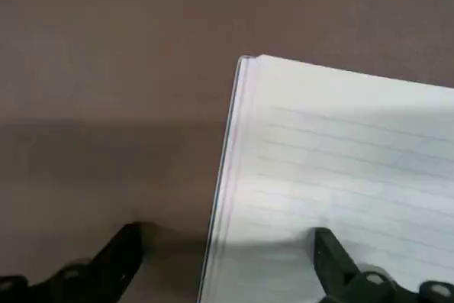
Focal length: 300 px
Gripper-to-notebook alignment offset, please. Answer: 6.9 cm to the right; 4.1 cm up
